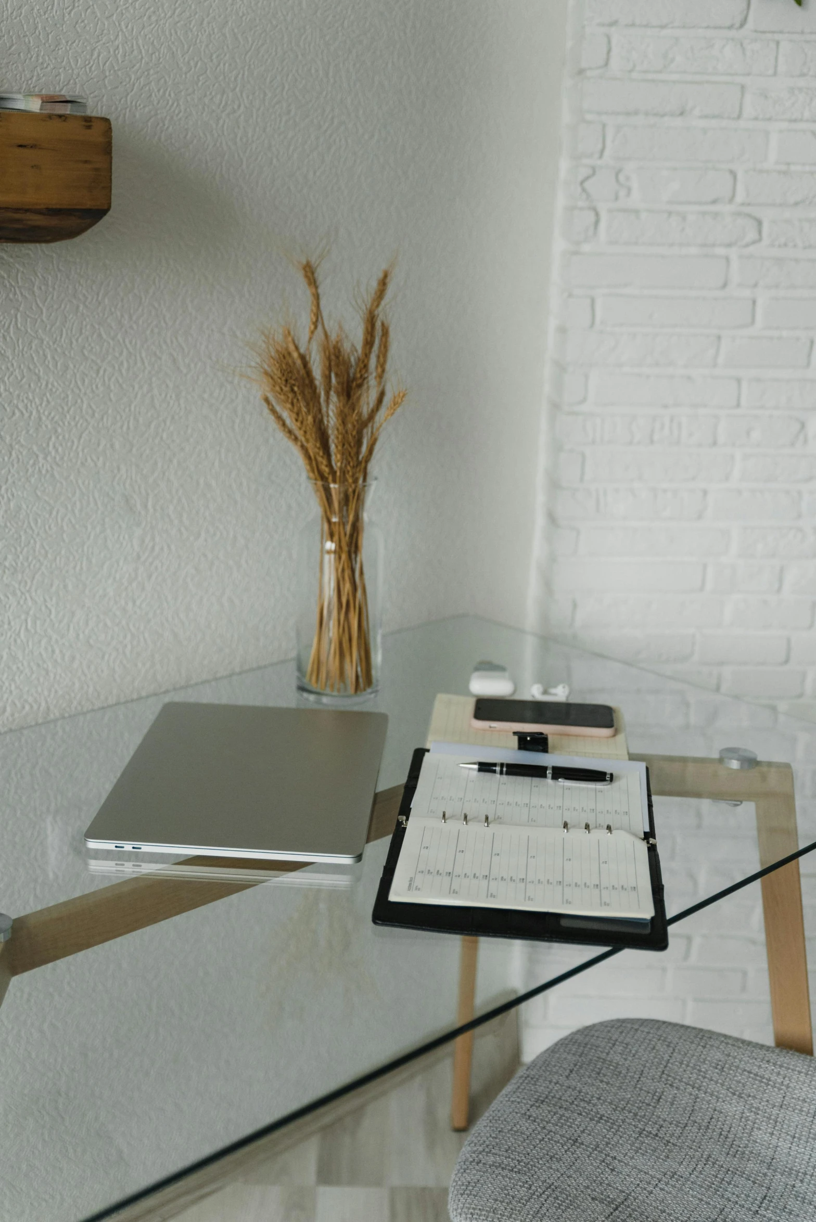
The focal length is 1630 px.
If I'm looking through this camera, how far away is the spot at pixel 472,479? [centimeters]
185.4 cm
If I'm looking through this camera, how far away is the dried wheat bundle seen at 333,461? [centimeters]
153.3 cm
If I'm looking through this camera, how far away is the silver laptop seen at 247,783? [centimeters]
137.7 cm
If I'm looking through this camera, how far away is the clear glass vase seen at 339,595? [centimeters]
155.1 cm
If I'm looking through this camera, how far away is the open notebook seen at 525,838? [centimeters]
127.2 cm
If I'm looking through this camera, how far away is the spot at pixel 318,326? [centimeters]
164.8 cm
